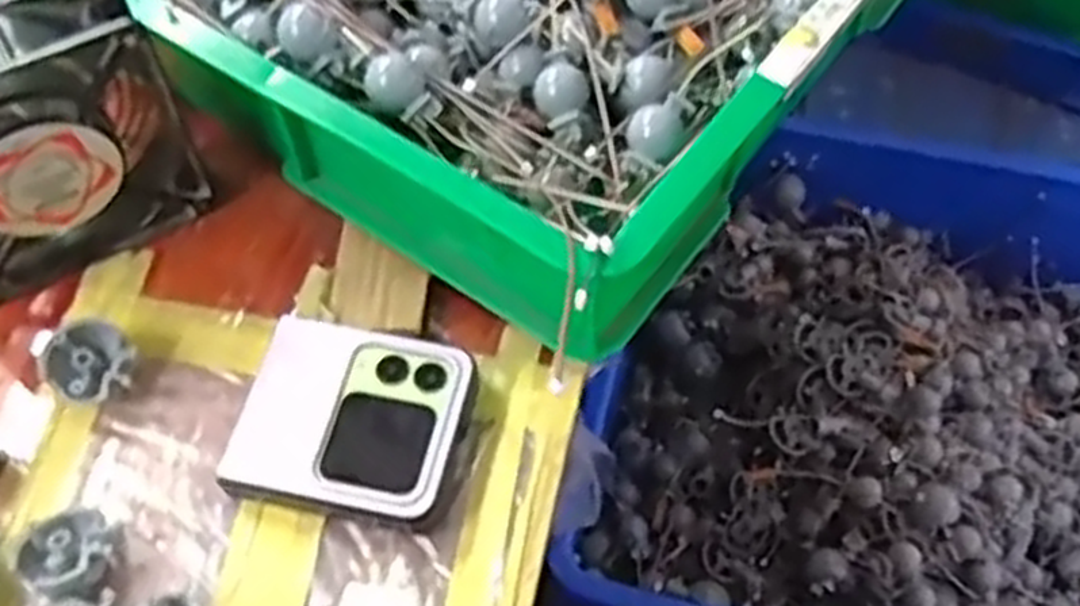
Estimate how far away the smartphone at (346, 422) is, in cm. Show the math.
Opposite edges: (233, 429), (458, 470)
True span across the view: about 9.2 cm
Span in pixels = sqrt((458 - 233)^2 + (470 - 429)^2) = 229 px
Focal length: about 1070 px
Distance from the camera = focal length * true span / span in pixels = 1070 * 9.2 / 229 = 43.0 cm
